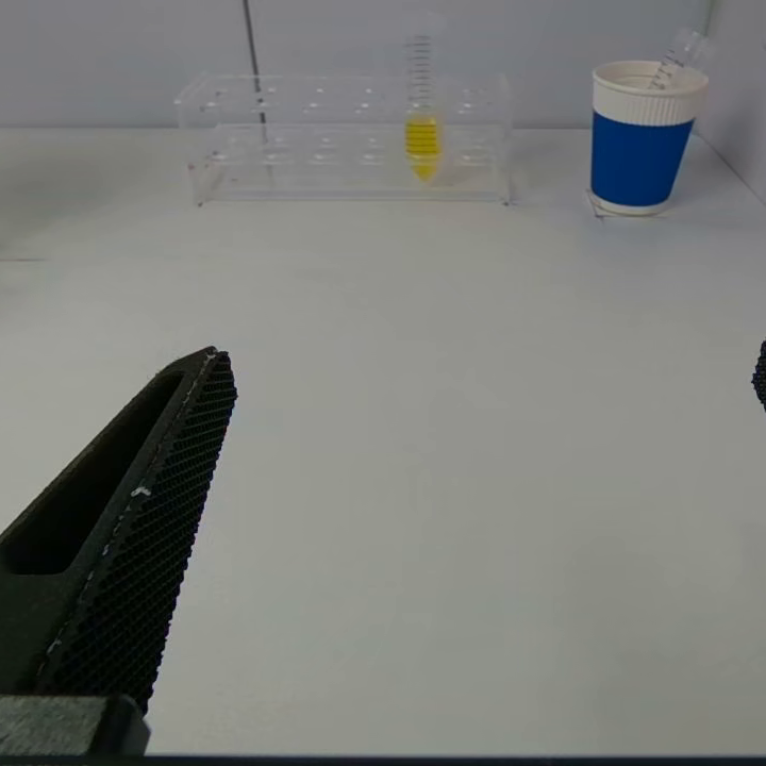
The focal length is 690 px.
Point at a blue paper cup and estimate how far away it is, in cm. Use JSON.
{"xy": [642, 115], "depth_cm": 45.4}
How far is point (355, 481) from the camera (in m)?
0.30
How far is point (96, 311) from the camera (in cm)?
40.0
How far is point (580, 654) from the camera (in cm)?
23.4
